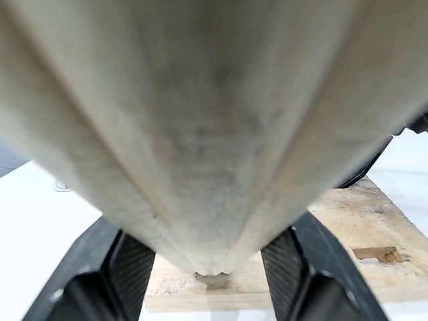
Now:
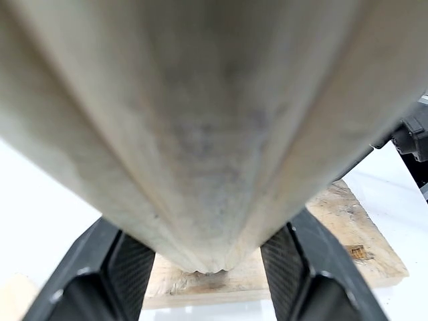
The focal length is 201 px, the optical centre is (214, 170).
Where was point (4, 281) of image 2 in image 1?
out of view
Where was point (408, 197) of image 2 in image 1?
out of view
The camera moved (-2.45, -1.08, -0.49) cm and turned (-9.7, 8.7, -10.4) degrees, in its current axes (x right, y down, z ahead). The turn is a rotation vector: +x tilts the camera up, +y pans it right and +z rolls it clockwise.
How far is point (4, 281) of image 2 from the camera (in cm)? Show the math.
In image 1: out of view, so can't triangulate
Estimated depth ~ 13.2 cm
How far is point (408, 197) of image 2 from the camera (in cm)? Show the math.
In image 1: out of view, so can't triangulate
Estimated depth ~ 30.1 cm
